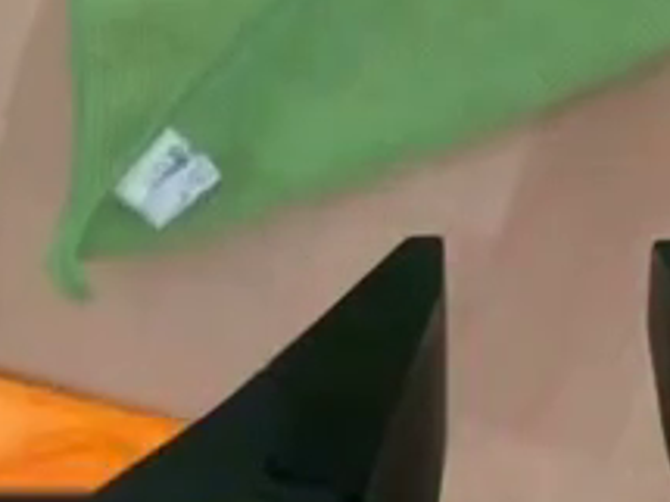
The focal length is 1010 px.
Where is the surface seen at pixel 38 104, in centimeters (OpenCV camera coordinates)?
(-8.0, -4.1, 28.1)

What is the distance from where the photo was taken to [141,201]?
0.910ft

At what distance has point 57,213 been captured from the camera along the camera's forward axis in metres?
0.29

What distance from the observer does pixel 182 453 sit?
67 millimetres

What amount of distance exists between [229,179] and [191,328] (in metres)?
0.04

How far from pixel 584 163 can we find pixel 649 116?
2.0cm

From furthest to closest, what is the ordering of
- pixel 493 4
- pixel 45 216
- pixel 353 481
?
pixel 45 216 > pixel 493 4 > pixel 353 481

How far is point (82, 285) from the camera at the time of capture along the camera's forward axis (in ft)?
0.94

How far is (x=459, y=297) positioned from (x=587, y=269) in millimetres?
34

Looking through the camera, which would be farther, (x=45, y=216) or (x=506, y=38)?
(x=45, y=216)

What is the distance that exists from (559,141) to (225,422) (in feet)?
0.63

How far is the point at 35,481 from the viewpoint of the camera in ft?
0.96

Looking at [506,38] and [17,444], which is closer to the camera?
[506,38]

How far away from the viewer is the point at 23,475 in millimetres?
295

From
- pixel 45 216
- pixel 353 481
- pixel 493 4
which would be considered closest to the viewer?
pixel 353 481

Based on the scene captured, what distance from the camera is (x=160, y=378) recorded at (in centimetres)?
28.8

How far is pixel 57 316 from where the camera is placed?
292 mm

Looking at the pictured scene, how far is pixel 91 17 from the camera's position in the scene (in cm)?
27.1

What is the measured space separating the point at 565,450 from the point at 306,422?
0.680ft

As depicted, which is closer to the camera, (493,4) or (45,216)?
(493,4)

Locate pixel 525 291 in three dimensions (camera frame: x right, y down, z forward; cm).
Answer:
(5.0, 1.0, 25.9)

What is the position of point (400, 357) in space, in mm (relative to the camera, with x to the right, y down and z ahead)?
(6, 8, 82)

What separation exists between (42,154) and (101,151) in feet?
0.06
